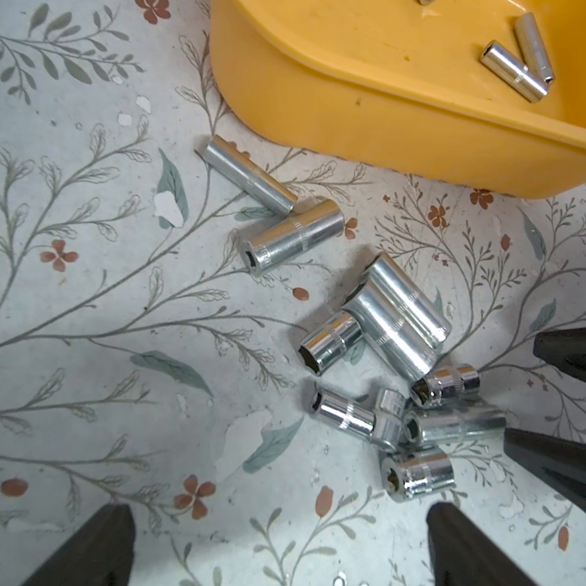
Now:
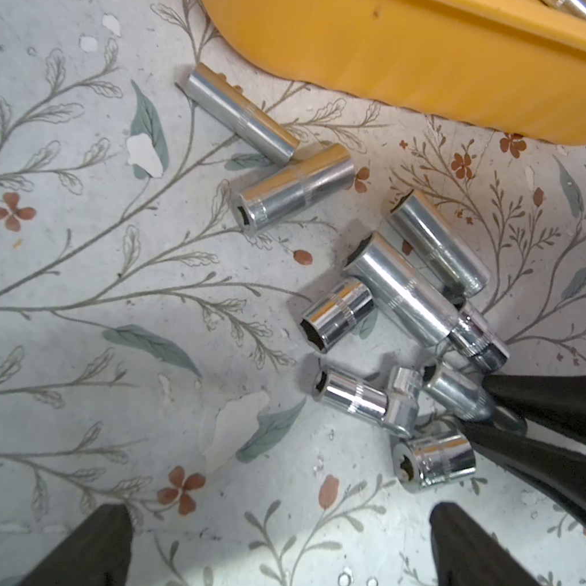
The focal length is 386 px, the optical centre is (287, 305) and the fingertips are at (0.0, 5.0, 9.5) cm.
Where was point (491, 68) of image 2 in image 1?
[454, 141]
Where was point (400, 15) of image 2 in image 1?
[377, 104]
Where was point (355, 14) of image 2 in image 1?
[341, 102]
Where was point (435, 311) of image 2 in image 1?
[416, 348]
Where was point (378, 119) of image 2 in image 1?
[365, 177]
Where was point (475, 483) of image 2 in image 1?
[456, 496]
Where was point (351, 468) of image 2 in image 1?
[344, 480]
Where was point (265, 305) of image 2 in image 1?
[268, 335]
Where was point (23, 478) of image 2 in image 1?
[60, 482]
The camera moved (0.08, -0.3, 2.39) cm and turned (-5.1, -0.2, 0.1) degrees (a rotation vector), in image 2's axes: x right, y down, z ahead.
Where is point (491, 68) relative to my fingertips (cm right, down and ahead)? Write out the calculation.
Same point in image 1: (454, 141)
Lens distortion: small
With the camera's turn undone = (454, 141) rotated by (5.1, 0.2, -0.1) degrees = (463, 98)
Disparity in y = 98 - 68 = 30 px
Pixels from centre = 98 - 305 = -207 px
Depth = (focal length · move down - pixels from centre · move ahead) / disparity = (386 · (-0.3) - (-207) · 2.39) / 30 = (-115.8 - (-494.73)) / 30 = 378.93 / 30 = 12.6 cm
Right of the camera ≈ 6.7 cm
Down from the camera ≈ -7.3 cm
Offset = (right, down, depth) - fingertips = (6.7, -7.3, 12.6) - (0.0, 5.0, 9.5) = (6.7, -12.3, 3.1) cm
Would closing now pinch that exact spot? no
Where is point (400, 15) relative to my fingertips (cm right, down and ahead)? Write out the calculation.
Same point in image 1: (377, 104)
Lens distortion: small
With the camera's turn undone = (377, 104) rotated by (5.1, 0.2, -0.1) degrees = (383, 58)
Disparity in y = 58 - 15 = 43 px
Pixels from centre = 58 - 305 = -247 px
Depth = (focal length · move down - pixels from centre · move ahead) / disparity = (386 · (-0.3) - (-247) · 2.39) / 43 = (-115.8 - (-590.33)) / 43 = 474.53 / 43 = 11.0 cm
Right of the camera ≈ 3.2 cm
Down from the camera ≈ -7.8 cm
Offset = (right, down, depth) - fingertips = (3.2, -7.8, 11.0) - (0.0, 5.0, 9.5) = (3.2, -12.8, 1.5) cm
Would closing now pinch that exact spot? no
